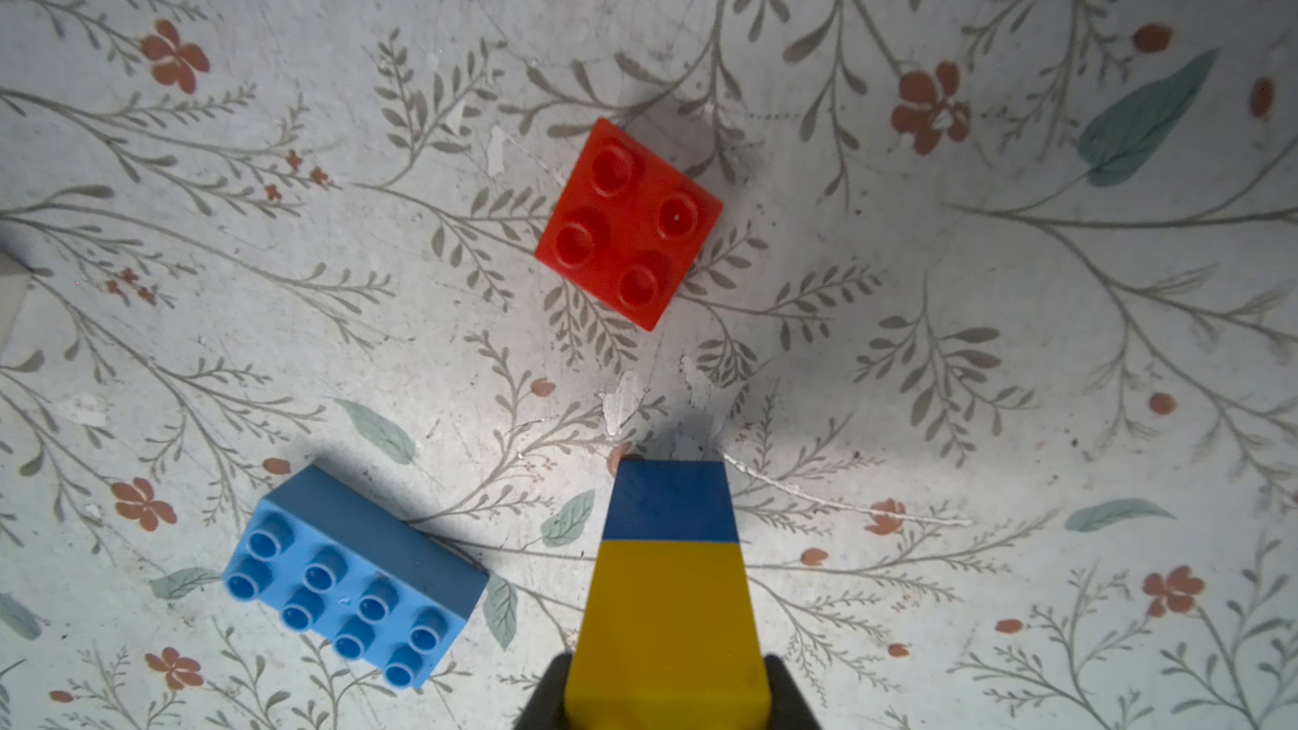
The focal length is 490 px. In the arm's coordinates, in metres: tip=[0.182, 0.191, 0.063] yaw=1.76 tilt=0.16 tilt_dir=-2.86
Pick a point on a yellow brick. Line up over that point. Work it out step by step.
Yellow brick: pixel (667, 701)
Spot straight below the gripper: (676, 681)
Error right in the image ≈ -0.001 m
Error up in the image ≈ 0.015 m, after correcting for the viewing angle (in raw pixels, the point is below the landing spot)
Image right, in the arm's axes = (cos(yaw), sin(yaw)) = (cos(1.76), sin(1.76)) = (-0.188, 0.982)
Image up, in the arm's axes = (-sin(yaw), cos(yaw)) = (-0.982, -0.188)
Move = error right × image right + error up × image up = -0.001 × (-0.188, 0.982) + 0.015 × (-0.982, -0.188) = (-0.015, -0.004) m
New position = tip + move = (0.182, 0.191) + (-0.015, -0.004) = (0.167, 0.187) m
Distance to move = √((-0.015)² + (-0.004)²) = 0.016 m
Lined up before the move (within 0.02 m)? 0.016 < 0.02, so yes
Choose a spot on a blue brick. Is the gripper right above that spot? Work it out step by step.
Blue brick: pixel (356, 580)
Spot straight below the gripper: (676, 681)
Error right in the image ≈ -0.092 m
Error up in the image ≈ -0.010 m, after correcting for the viewing angle (in raw pixels, the point is above the landing spot)
Image right, in the arm's axes = (cos(yaw), sin(yaw)) = (cos(1.76), sin(1.76)) = (-0.188, 0.982)
Image up, in the arm's axes = (-sin(yaw), cos(yaw)) = (-0.982, -0.188)
Move = error right × image right + error up × image up = -0.092 × (-0.188, 0.982) + (-0.010) × (-0.982, -0.188) = (0.027, -0.088) m
New position = tip + move = (0.182, 0.191) + (0.027, -0.088) = (0.209, 0.103) m
Distance to move = √(0.027² + (-0.088)²) = 0.092 m
Lined up (within 0.02 m)? 0.092 ≥ 0.02, so no
